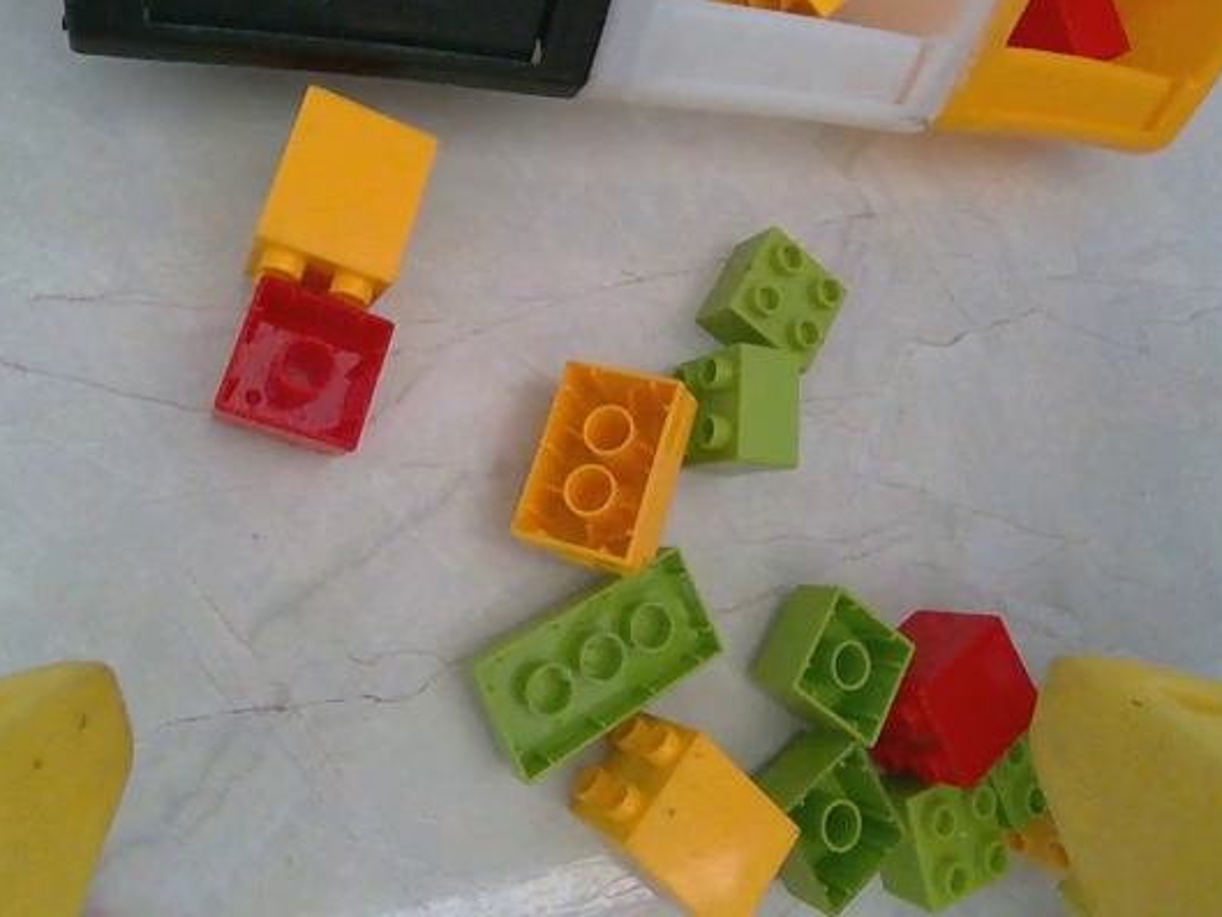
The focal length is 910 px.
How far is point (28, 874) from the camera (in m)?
0.077
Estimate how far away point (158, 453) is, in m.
0.207
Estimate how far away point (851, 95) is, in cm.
26.9
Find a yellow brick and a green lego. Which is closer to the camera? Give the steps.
Yellow brick: at (336, 225), depth ≈ 20.1 cm
Green lego: at (580, 668), depth ≈ 22.6 cm
Depths: 20.1 < 22.6
Answer: yellow brick
